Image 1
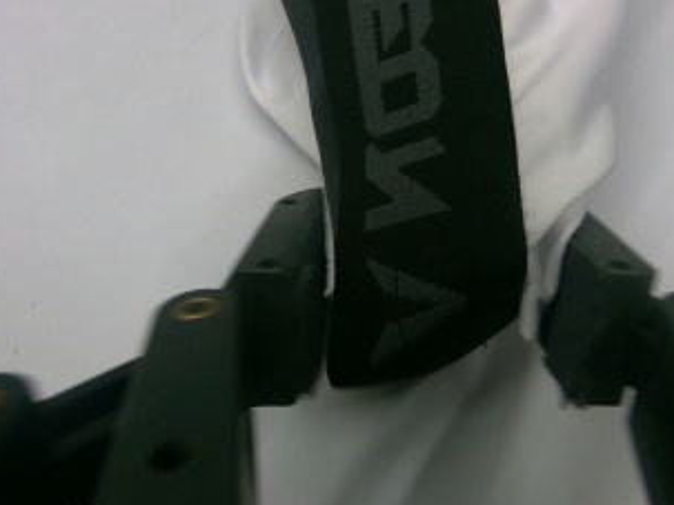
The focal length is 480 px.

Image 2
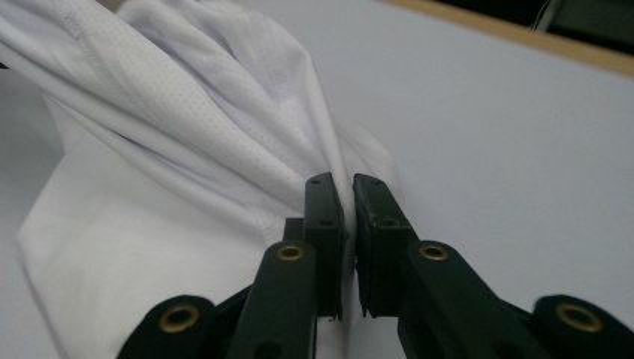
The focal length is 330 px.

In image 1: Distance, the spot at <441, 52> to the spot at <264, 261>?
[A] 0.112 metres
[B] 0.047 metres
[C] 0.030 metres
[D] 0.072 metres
B
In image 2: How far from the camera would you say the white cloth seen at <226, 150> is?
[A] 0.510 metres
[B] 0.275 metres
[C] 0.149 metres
C
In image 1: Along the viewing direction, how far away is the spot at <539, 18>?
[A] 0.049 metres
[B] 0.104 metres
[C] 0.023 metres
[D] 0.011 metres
B
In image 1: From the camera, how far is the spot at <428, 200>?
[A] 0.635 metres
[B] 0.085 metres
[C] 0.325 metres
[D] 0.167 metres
B
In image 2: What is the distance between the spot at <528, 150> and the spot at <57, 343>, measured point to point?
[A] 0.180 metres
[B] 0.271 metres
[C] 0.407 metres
B
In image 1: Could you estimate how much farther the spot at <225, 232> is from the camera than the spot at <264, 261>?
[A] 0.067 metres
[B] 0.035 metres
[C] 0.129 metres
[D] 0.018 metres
A
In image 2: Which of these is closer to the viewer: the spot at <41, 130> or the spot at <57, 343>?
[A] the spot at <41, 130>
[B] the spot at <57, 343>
B
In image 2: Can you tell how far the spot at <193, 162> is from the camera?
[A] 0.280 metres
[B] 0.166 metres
B
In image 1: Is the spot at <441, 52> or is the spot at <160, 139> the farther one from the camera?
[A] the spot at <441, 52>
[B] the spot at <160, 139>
B
